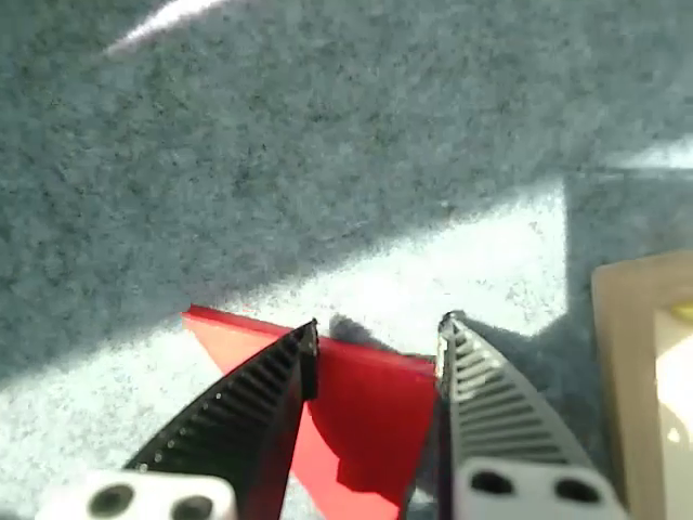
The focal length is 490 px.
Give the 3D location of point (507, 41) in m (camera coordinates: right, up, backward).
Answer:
(0.031, 0.042, -0.095)

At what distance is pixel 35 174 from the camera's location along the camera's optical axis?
112mm

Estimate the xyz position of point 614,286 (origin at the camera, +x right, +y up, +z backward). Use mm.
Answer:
(61, -7, -112)

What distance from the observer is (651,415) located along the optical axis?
4.91 inches

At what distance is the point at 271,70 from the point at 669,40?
0.078 m

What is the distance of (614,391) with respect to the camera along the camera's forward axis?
0.384 feet

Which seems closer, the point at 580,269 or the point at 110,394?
the point at 580,269

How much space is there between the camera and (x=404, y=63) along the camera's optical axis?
9.8 cm

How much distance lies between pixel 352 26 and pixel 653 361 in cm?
10.4

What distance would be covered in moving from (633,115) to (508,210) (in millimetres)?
30

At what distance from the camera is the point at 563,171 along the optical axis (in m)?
0.104

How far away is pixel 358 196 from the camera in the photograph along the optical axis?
107mm

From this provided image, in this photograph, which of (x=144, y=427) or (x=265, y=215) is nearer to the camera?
(x=265, y=215)

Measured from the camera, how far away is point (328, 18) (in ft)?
0.314

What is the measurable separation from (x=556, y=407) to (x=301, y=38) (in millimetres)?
107

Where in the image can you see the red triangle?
(362,418)

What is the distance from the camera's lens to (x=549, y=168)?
10.4cm
